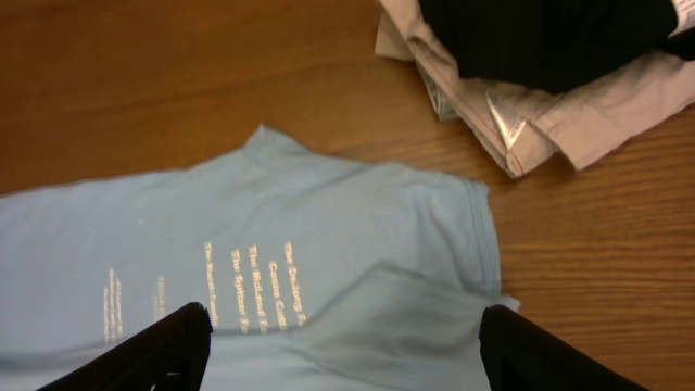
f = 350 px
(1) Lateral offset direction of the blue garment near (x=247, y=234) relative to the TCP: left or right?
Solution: left
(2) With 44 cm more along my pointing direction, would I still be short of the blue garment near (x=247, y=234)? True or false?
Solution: false
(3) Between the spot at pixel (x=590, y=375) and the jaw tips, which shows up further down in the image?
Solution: the spot at pixel (x=590, y=375)
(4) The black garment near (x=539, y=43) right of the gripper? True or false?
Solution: true
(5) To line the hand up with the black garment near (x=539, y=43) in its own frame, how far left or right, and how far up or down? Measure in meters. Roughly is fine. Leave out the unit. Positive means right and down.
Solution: [0.13, -0.07]
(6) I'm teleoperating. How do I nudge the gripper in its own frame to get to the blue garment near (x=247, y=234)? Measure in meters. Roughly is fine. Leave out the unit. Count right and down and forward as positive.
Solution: [-0.11, 0.13, 0.26]
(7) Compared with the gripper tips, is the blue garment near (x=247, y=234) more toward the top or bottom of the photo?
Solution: top
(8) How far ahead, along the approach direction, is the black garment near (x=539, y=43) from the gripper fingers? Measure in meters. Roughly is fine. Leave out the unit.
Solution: 0.19
